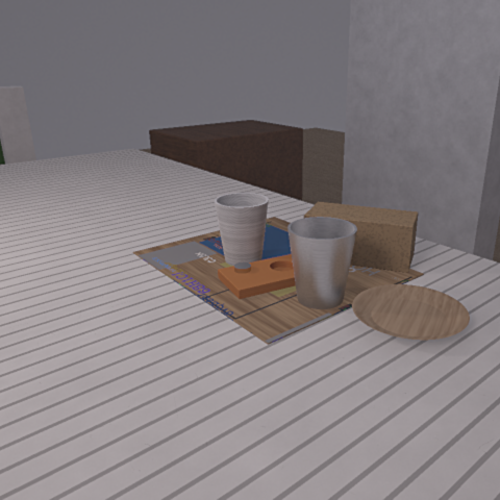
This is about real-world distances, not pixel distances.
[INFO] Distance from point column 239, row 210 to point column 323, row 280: 7 inches
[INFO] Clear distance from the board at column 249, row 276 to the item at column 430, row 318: 3 inches
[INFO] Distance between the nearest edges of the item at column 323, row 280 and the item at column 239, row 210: 3 inches
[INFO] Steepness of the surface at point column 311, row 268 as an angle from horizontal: 82°
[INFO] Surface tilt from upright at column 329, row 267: 8°
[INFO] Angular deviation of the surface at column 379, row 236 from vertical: 0°
